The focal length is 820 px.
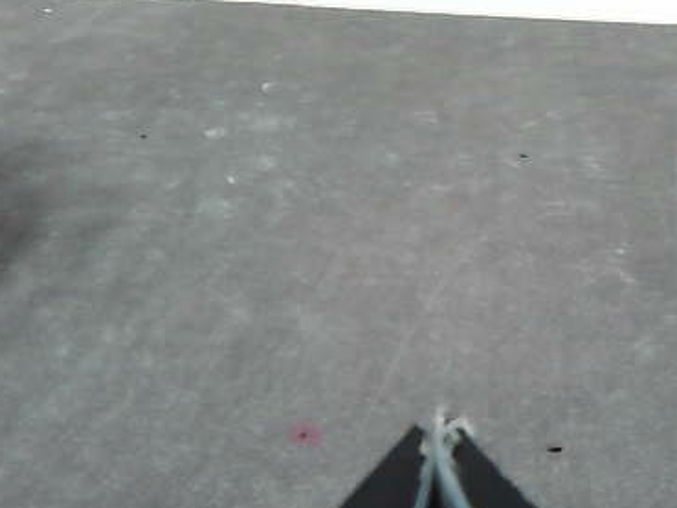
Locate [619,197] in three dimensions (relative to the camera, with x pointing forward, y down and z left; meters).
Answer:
(0.439, -0.032, -0.153)

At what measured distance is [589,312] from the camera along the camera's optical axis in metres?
0.350

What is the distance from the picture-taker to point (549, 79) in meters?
0.593

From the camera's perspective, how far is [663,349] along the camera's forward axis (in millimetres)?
327

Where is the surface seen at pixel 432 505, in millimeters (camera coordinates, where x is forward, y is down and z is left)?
(109, 34, -12)

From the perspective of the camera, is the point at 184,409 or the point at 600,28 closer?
the point at 184,409

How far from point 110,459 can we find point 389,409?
0.096 meters

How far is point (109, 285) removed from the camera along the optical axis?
37.6 cm

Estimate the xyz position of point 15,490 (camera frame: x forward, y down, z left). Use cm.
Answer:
(27.7, 7.6, 10.2)

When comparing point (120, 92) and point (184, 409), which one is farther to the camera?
point (120, 92)

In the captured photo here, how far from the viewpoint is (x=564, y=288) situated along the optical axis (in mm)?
366

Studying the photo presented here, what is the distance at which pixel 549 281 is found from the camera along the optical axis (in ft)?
1.215

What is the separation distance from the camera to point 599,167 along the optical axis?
18.53 inches

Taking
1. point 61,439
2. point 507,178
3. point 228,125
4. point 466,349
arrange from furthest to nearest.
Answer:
1. point 228,125
2. point 507,178
3. point 466,349
4. point 61,439

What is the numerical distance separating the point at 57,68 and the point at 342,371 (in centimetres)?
38.0

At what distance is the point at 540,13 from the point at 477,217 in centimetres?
36.4

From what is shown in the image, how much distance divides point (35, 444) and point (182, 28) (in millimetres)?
457

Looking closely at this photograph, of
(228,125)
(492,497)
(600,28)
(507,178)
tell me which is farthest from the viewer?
(600,28)

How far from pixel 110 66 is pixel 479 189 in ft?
0.974

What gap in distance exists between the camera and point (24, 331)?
0.349 metres

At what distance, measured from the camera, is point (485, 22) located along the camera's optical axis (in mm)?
706

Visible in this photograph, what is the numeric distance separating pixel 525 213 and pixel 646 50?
0.303 meters

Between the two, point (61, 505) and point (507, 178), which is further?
point (507, 178)
